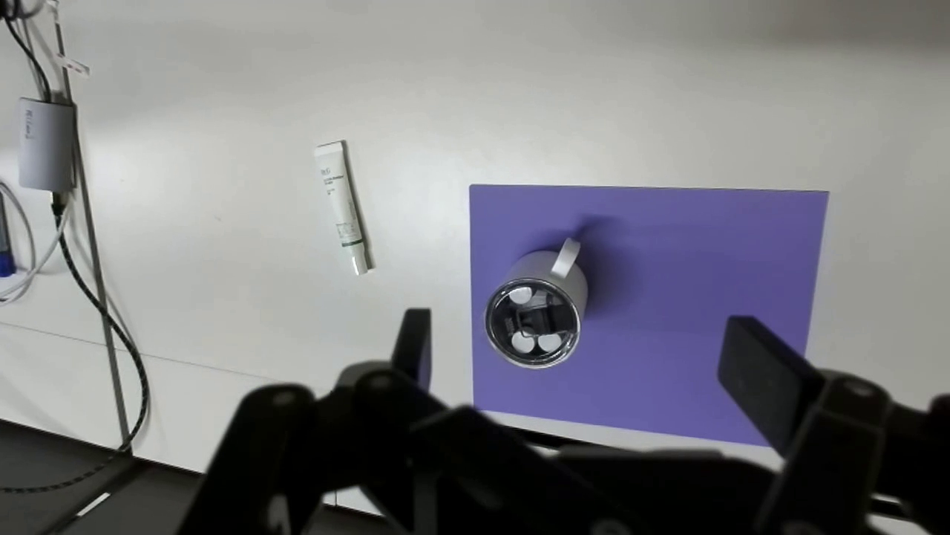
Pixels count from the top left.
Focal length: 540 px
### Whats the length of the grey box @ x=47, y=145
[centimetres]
close to 10.5 cm

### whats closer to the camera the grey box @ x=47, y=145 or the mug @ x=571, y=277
The mug, it seems.

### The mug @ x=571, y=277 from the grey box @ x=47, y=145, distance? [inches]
Straight line: 25.1 in.

